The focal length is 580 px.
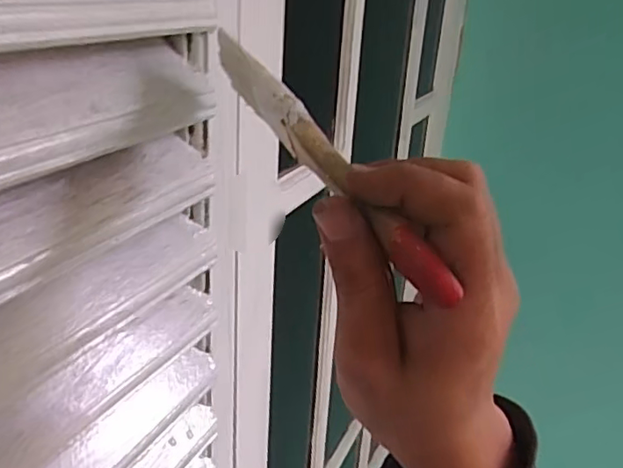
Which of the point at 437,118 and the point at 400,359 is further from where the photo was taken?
the point at 437,118

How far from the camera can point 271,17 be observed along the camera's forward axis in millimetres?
773

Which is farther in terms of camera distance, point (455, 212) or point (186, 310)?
point (186, 310)

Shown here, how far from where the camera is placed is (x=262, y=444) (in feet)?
1.673

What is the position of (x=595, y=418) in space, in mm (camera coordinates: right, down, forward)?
(880, 571, 1810)

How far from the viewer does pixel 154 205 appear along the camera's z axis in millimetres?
291

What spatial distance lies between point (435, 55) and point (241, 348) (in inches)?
22.46

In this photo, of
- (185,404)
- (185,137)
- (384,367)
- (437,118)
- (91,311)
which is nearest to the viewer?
(384,367)

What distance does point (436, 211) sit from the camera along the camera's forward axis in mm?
190

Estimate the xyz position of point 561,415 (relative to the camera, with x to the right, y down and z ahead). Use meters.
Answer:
(0.849, 0.615, 1.978)

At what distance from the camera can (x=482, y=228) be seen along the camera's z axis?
188mm

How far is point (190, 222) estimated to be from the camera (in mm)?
342

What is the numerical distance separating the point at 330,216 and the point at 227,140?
0.513ft

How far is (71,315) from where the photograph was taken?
258mm

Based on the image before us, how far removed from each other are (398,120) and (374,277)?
54.8cm

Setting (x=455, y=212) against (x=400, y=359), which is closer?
(x=455, y=212)

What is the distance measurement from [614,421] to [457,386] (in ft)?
6.048

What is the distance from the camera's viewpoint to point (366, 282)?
0.683ft

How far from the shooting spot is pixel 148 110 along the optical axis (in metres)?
0.269

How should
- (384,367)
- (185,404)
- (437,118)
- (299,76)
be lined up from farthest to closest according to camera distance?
(437,118) → (299,76) → (185,404) → (384,367)

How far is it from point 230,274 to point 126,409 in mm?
109

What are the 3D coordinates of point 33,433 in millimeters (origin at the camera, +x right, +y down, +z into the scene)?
(-123, 89, 259)

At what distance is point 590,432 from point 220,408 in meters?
1.765
